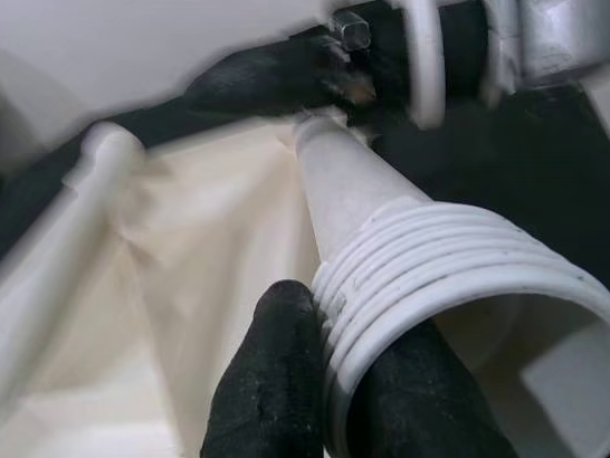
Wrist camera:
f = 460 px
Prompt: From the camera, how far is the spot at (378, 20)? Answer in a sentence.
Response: In camera coordinates, the spot at (378, 20) has a depth of 205 millimetres.

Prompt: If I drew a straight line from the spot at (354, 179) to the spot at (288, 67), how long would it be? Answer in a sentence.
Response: The segment joining the spot at (354, 179) and the spot at (288, 67) has a length of 91 millimetres.

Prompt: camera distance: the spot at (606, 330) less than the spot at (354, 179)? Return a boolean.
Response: true

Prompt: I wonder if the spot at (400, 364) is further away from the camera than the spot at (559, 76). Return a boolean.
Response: false

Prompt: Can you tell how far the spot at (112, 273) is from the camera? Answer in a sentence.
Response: The camera is separated from the spot at (112, 273) by 315 millimetres.

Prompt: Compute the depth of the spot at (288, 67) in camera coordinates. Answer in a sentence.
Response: In camera coordinates, the spot at (288, 67) has a depth of 209 millimetres.

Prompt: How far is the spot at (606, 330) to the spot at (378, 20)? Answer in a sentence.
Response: The Euclidean distance from the spot at (606, 330) to the spot at (378, 20) measures 173 millimetres.

